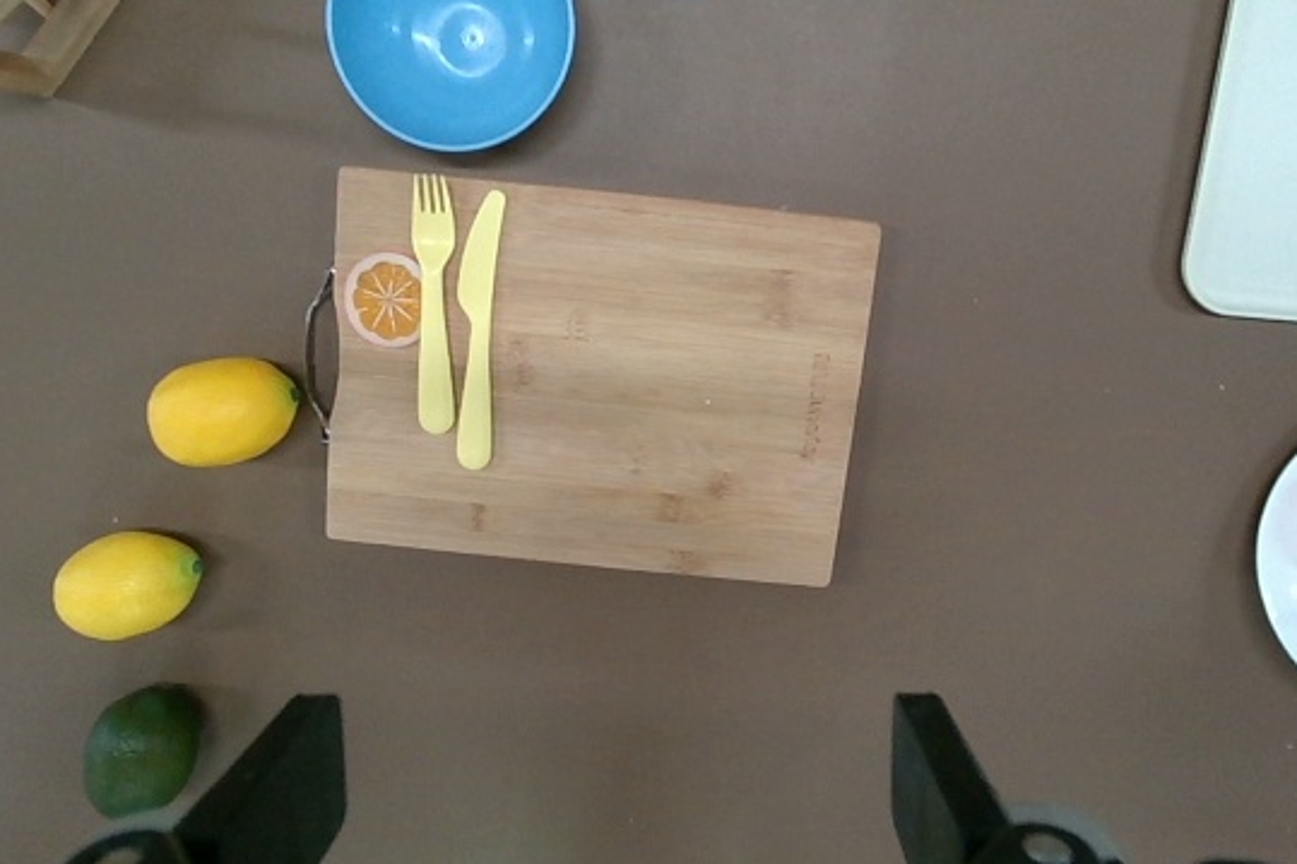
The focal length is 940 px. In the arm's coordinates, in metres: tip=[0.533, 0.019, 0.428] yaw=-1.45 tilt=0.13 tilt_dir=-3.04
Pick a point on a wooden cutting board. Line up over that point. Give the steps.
Wooden cutting board: pixel (679, 340)
Where the gripper would land: (663, 311)
Offset right in the image ≈ 0.010 m
Offset up in the image ≈ -0.019 m
Image right, in the arm's axes = (cos(yaw), sin(yaw)) = (cos(-1.45), sin(-1.45)) = (0.121, -0.993)
Image up, in the arm's axes = (-sin(yaw), cos(yaw)) = (0.993, 0.121)
Move = offset right × image right + offset up × image up = 0.010 × (0.121, -0.993) + (-0.019) × (0.993, 0.121) = (-0.018, -0.012) m
New position = tip + move = (0.533, 0.019) + (-0.018, -0.012) = (0.515, 0.007) m
Distance to move = √((-0.018)² + (-0.012)²) = 0.022 m
Already lined up (within 0.02 m)? 0.022 ≥ 0.02, so no
